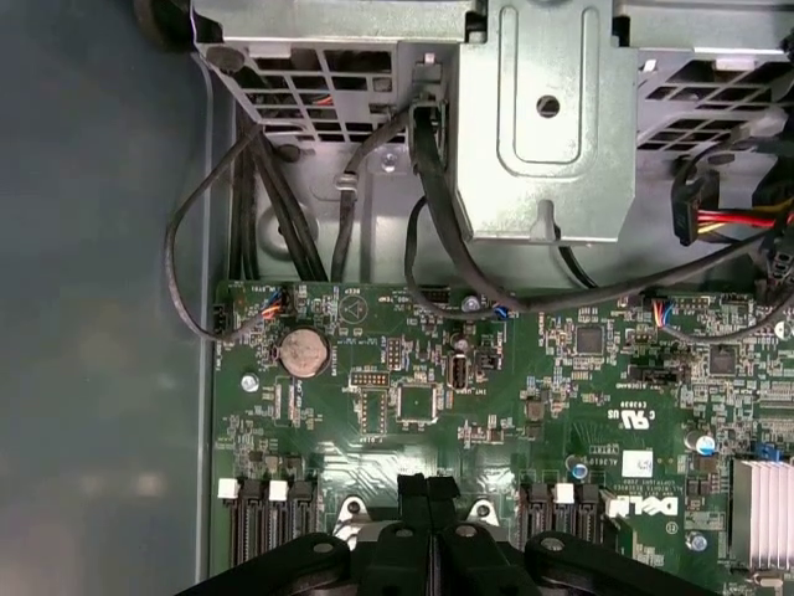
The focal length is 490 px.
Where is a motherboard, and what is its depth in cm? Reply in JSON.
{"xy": [496, 397], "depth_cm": 21.2}
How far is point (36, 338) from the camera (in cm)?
10.9
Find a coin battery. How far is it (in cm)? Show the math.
Location: (304, 354)
Opposite edges: (285, 334), (320, 370)
Apparent size = sqrt((320 - 285)^2 + (370 - 334)^2) = 50 px
Physical size: about 2.1 cm
Distance from the camera = focal length * physical size / apparent size = 490 * 2.1 / 50 = 20.6 cm
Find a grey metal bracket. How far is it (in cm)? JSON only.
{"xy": [546, 124], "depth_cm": 13.0}
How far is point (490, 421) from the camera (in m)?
0.212
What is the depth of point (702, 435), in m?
0.202
